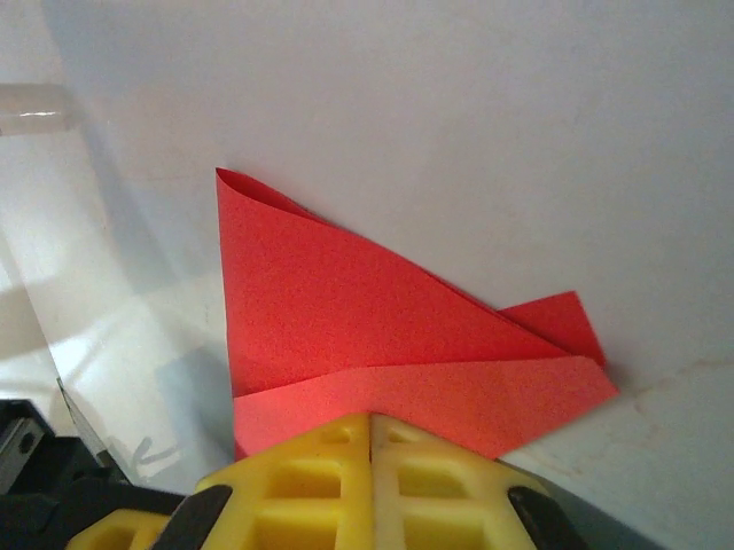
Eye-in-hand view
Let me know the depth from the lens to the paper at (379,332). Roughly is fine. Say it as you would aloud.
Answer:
Three inches
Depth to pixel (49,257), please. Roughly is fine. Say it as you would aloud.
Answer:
Fourteen inches
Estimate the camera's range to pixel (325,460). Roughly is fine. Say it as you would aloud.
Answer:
Three inches
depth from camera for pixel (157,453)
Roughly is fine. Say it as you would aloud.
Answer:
Eleven inches
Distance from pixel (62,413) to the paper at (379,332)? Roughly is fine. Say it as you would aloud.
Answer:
Twenty-nine inches
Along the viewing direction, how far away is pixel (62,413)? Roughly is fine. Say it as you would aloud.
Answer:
Twenty-six inches
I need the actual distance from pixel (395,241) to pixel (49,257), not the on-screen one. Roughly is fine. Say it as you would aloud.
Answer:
Fifteen inches
